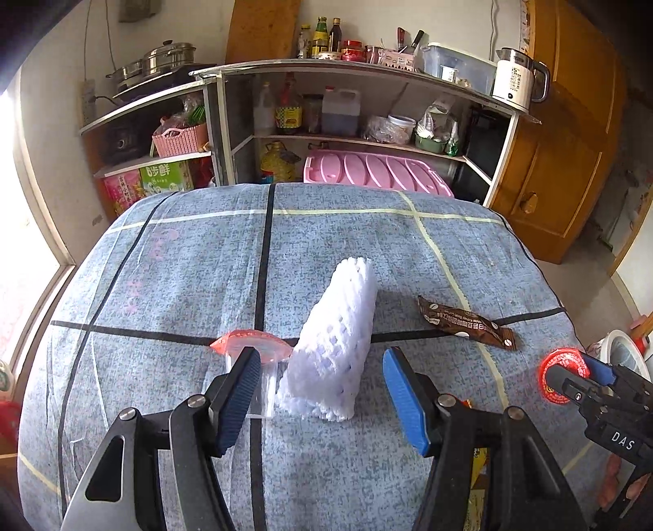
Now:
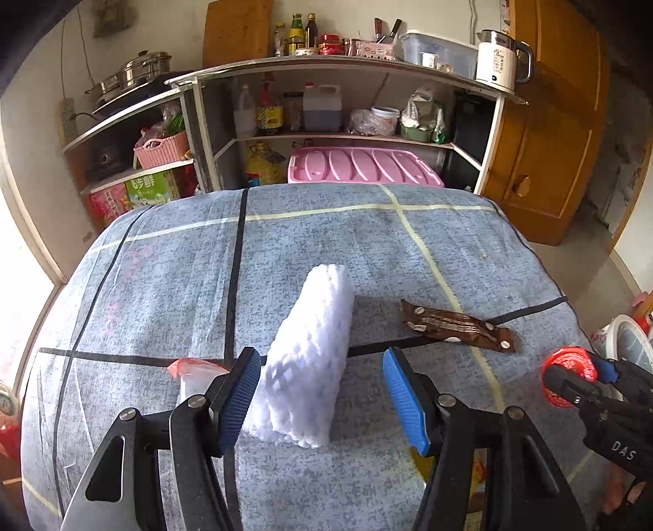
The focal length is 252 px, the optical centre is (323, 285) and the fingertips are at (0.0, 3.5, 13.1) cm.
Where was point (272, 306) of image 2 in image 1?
[301, 293]
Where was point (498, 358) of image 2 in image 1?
[502, 354]
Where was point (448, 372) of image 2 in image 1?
[457, 363]
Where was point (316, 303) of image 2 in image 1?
[345, 290]
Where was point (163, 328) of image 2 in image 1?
[192, 307]
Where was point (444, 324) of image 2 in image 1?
[455, 319]
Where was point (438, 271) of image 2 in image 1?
[450, 274]
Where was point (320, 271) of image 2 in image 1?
[348, 263]
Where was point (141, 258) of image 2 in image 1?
[166, 240]
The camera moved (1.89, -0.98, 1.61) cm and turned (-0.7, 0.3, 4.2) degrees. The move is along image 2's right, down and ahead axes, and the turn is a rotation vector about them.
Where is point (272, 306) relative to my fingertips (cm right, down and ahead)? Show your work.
In image 1: (301, 293)
Lens distortion: small
With the camera's turn undone = (301, 293) rotated by (0.7, -0.3, -4.2) degrees = (300, 292)
Disparity in x = 300 - 272 = 28 px
Pixels from centre = 300 - 323 = -23 px
Depth = (focal length * move right - pixels from centre * move ahead) / disparity = (252 * 1.89 - (-23) * 1.61) / 28 = (476.28 - (-37.03)) / 28 = 513.31 / 28 = 18.3 cm
Right of the camera = (x - centre x) * depth / focal length = (272 - 323) * 18.3 / 252 = -3.7 cm
Down from the camera = (y - centre y) * depth / focal length = (306 - 285) * 18.3 / 252 = 1.5 cm
Offset = (right, down, depth) - fingertips = (-3.7, 1.5, 18.3) - (0.0, 3.5, 13.1) = (-3.7, -2.0, 5.2) cm
Between the fingers? no
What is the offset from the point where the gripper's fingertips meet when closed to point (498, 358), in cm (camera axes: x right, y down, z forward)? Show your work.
In image 1: (502, 354)
Lens distortion: too large to triangulate
Depth by eye ≈ 14.3 cm
Right of the camera ≈ 12.6 cm
Down from the camera ≈ 5.2 cm
Offset = (right, down, depth) - fingertips = (12.6, 5.2, 14.3) - (0.0, 3.5, 13.1) = (12.6, 1.7, 1.2) cm
Between the fingers? no
